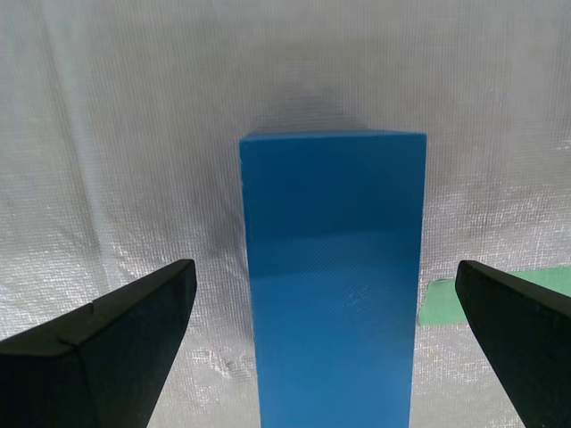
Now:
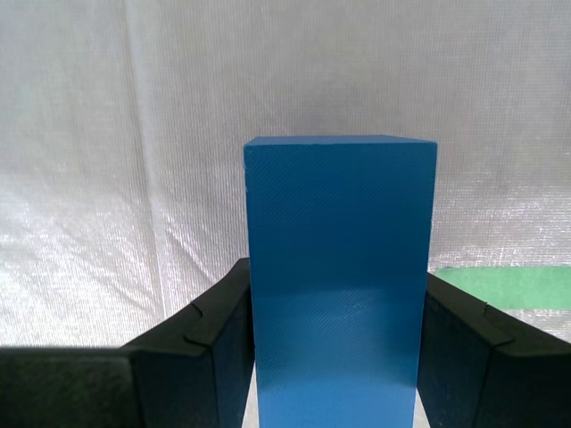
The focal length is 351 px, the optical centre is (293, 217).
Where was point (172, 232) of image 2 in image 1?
[127, 267]
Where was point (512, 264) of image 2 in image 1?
[507, 269]
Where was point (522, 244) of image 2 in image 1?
[517, 248]
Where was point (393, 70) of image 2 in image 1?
[370, 66]
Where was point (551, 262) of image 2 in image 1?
[547, 264]
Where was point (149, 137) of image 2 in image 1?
[88, 158]
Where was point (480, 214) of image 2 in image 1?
[472, 219]
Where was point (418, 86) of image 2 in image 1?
[398, 83]
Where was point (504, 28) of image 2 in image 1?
[487, 13]
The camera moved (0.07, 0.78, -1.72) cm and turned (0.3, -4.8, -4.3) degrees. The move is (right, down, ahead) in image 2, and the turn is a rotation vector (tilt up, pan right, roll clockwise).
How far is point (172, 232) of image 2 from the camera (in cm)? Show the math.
In image 1: (127, 267)
Lens distortion: small
With the camera's turn undone = (127, 267) rotated by (-0.3, 4.8, 4.3) degrees = (158, 256)
Shift in y = 256 − 232 = 24 px
Pixels from centre = 256 − 217 = 39 px
Depth = (focal length × move down − pixels from centre × move ahead) ÷ shift = (351 × 0.78 − 39 × (-1.72)) ÷ 24 = (273.78 − (-67.08)) ÷ 24 = 340.86 ÷ 24 = 14.2 cm
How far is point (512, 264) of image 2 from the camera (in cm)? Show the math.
In image 1: (507, 269)
Lens distortion: small
With the camera's turn undone = (507, 269) rotated by (-0.3, 4.8, 4.3) degrees = (545, 292)
Shift in x = 545 − 512 = 33 px
Pixels from centre = 545 − 293 = 252 px
Depth = (focal length × move right − pixels from centre × move ahead) ÷ shift = (351 × 0.07 − 252 × (-1.72)) ÷ 33 = (24.57 − (-433.44)) ÷ 33 = 458.01 ÷ 33 = 13.9 cm
